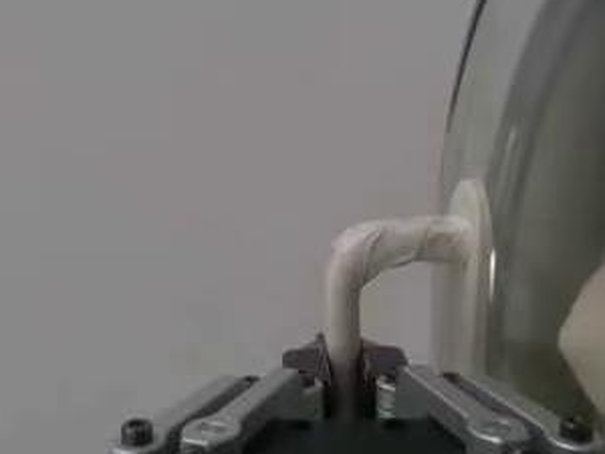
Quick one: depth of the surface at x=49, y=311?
Approximately 524 mm.
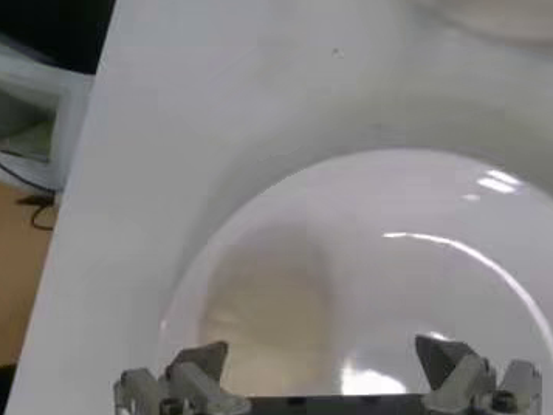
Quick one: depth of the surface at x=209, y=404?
Approximately 150 mm.
